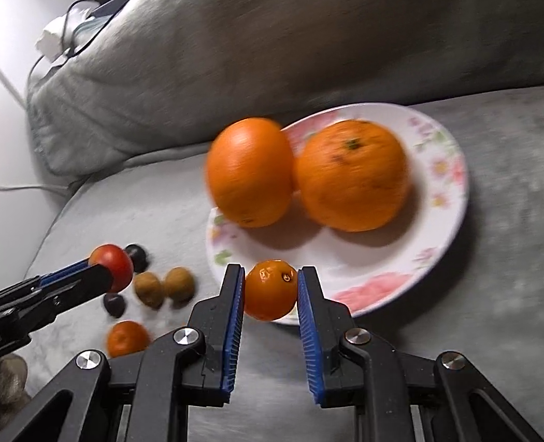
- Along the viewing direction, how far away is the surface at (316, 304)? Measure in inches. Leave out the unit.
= 3.9
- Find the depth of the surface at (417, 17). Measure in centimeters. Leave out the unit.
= 19.6
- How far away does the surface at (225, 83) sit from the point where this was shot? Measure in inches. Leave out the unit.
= 11.3
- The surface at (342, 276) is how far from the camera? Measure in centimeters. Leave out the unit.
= 19.0
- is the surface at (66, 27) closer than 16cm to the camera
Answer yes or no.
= No
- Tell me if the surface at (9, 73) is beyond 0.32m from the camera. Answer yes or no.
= Yes
